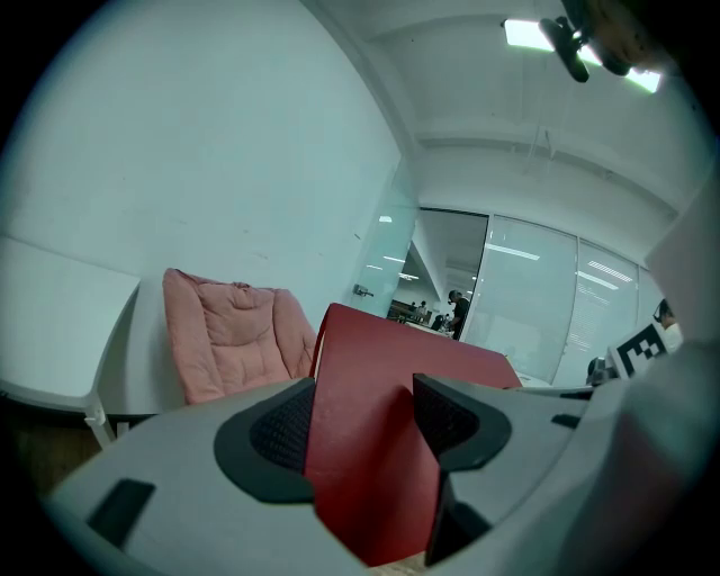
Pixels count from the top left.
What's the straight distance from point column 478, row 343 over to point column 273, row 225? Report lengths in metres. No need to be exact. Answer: ~2.0 meters
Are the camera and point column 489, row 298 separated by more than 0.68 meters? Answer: Yep
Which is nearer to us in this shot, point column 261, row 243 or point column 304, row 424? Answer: Point column 304, row 424
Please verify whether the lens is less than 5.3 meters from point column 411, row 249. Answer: Yep
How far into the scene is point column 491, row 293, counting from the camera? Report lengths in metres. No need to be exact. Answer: ~1.5 meters
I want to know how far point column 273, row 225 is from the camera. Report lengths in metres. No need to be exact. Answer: ~0.7 meters
